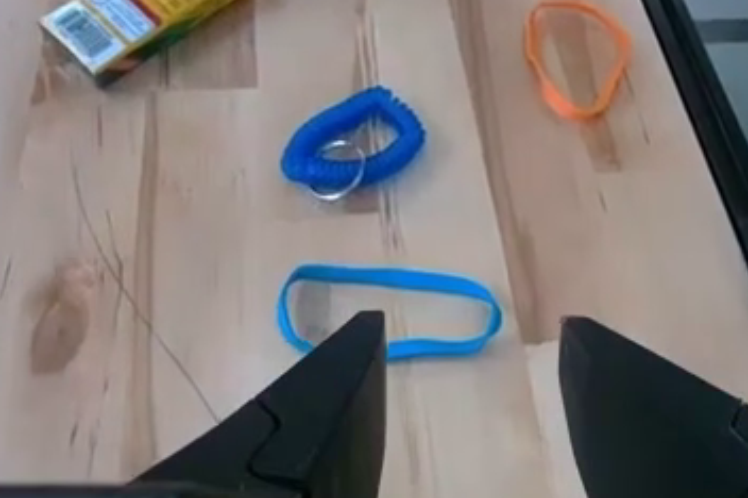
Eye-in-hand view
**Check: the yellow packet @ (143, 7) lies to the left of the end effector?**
yes

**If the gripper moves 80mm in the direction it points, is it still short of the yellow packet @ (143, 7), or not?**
yes

